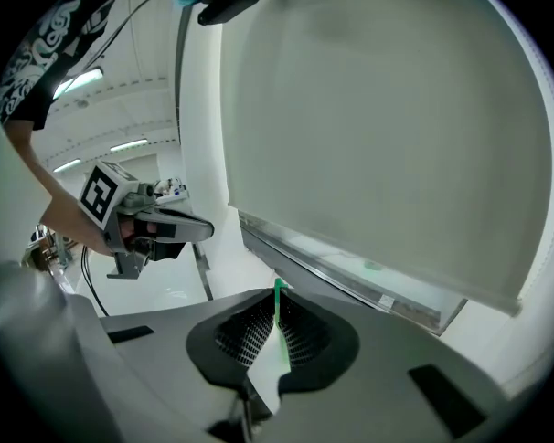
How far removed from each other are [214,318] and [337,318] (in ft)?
0.214

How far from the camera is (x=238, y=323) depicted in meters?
0.067

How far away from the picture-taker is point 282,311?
0.096 meters

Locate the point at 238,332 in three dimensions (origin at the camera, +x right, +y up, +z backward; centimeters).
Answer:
(-2.2, -6.5, -6.6)

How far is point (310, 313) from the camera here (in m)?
0.069

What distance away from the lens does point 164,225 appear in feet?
0.454

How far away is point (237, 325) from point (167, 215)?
0.544 ft

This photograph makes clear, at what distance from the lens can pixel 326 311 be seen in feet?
0.223

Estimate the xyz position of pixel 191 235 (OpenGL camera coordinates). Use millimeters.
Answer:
(-113, -18, -164)

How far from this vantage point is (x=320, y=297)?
8.4cm

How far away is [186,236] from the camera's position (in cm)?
15.9

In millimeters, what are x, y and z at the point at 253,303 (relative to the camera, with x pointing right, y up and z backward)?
(-15, -53, -81)

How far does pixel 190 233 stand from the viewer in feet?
0.532

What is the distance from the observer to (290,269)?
557 millimetres

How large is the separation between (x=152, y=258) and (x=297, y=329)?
220 millimetres
